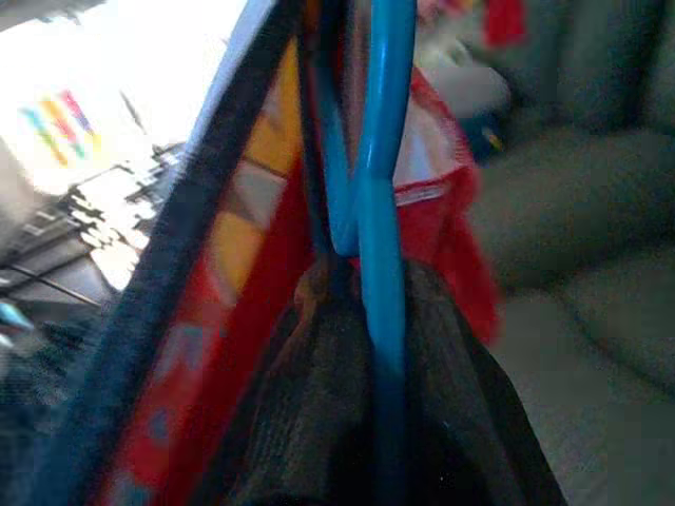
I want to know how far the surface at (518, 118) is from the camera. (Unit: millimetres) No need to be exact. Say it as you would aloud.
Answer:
nine hundred two millimetres
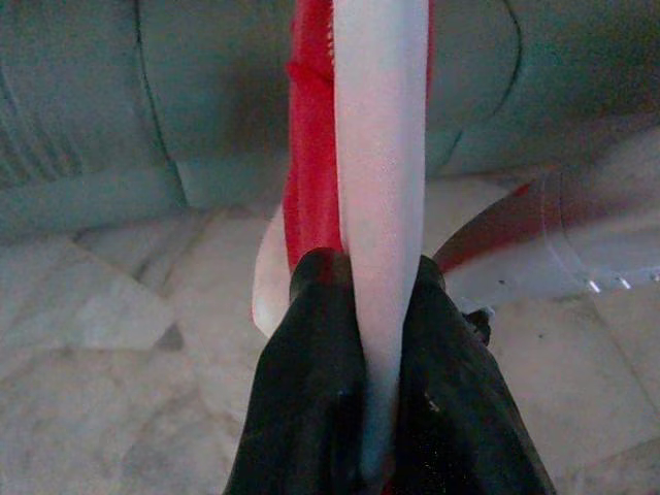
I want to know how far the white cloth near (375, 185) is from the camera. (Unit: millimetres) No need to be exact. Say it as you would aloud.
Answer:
sixty-one millimetres
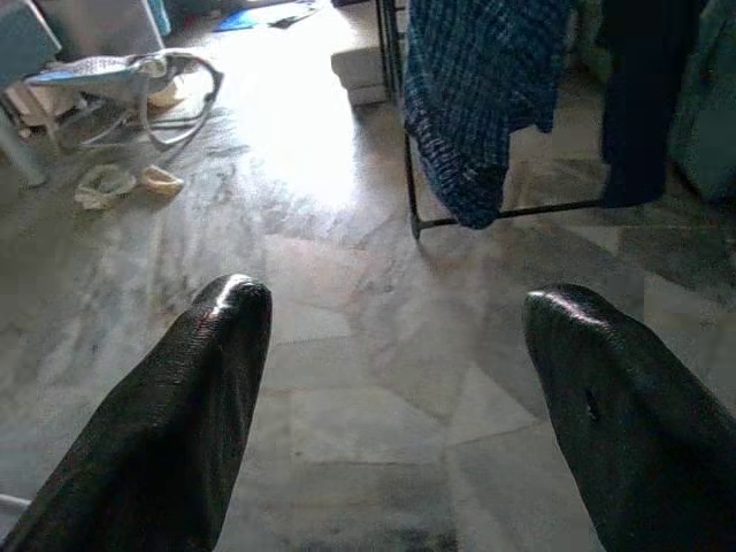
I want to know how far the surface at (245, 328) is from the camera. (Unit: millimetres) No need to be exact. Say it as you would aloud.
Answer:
eighty-three millimetres
